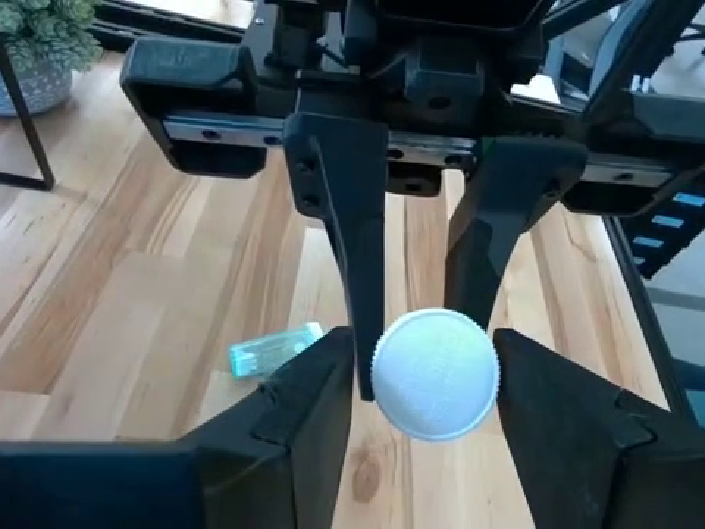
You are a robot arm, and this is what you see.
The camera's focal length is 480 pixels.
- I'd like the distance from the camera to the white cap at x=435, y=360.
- 9.3 centimeters.
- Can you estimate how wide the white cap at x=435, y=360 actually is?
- 2.5 centimeters.
